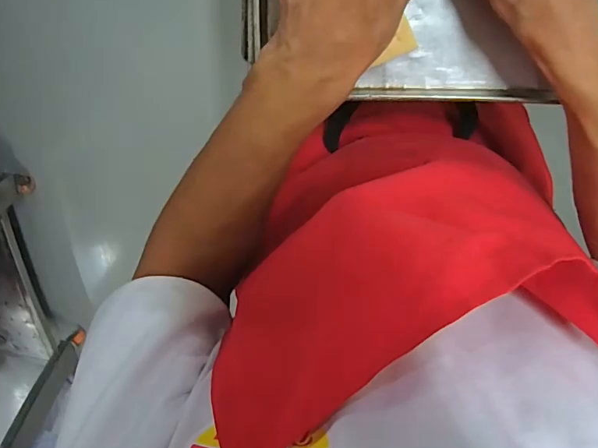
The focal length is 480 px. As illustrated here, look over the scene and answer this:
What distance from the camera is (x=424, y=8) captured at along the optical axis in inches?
12.34

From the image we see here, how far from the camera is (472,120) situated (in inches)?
17.72

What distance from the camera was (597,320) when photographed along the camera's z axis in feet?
0.603

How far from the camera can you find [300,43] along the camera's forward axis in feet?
0.880

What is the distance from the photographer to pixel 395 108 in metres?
0.467

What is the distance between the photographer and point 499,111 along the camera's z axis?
0.532m

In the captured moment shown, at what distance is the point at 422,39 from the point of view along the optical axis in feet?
1.068

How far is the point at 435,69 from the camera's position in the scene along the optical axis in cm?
33.5
